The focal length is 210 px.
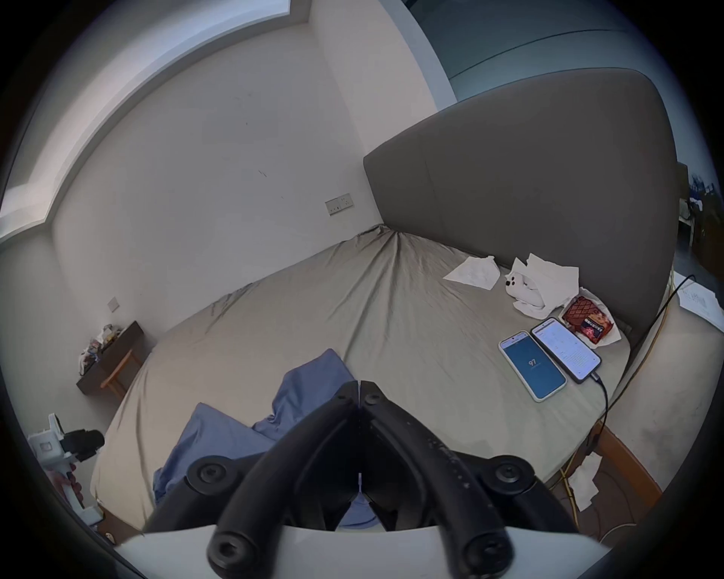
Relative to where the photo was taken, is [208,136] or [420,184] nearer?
[420,184]

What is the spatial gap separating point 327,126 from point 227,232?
961mm

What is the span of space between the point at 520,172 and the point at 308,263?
3.858 feet

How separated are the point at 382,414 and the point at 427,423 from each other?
0.964 feet

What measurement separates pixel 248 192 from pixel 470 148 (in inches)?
49.94

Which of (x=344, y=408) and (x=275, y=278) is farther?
(x=275, y=278)

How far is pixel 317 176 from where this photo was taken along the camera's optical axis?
1.25m

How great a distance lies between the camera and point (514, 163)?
1.125ft

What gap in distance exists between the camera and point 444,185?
2.077 ft

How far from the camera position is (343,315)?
0.65m

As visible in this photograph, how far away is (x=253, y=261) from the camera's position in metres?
1.33

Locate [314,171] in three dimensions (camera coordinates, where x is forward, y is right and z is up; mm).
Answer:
(1229, -308, 766)

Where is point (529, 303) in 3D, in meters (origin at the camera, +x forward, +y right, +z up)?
(0.400, 0.391, -0.031)

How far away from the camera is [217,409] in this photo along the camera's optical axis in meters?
0.45

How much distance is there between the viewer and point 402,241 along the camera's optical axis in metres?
1.05

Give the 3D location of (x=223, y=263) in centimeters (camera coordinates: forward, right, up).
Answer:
(126.9, -95.4, 18.2)

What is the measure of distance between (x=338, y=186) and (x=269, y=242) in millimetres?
592

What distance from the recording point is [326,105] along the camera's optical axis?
1061 mm

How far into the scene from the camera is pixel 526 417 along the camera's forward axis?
8.91 inches

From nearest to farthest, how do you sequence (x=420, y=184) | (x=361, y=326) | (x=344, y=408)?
(x=344, y=408) → (x=361, y=326) → (x=420, y=184)

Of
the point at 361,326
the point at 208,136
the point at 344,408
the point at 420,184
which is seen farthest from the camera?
the point at 208,136

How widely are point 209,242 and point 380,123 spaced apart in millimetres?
1283

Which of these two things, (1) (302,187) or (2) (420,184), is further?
(1) (302,187)
